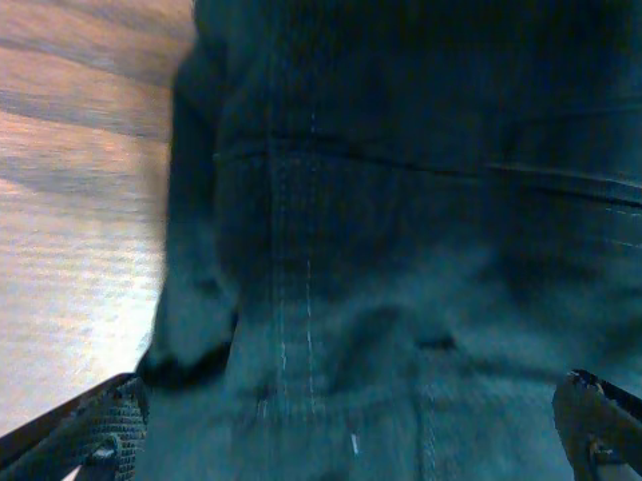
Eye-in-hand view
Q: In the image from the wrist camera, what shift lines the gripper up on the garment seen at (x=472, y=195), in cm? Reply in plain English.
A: Getting the TCP in line with the garment seen at (x=472, y=195) takes 3.9 cm to the right and 2.4 cm up.
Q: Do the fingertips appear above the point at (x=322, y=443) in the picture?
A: Yes.
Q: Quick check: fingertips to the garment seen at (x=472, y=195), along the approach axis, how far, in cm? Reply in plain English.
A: The axial distance from the jaws to the garment seen at (x=472, y=195) is 6.1 cm.
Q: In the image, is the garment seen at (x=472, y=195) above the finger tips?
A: Yes.
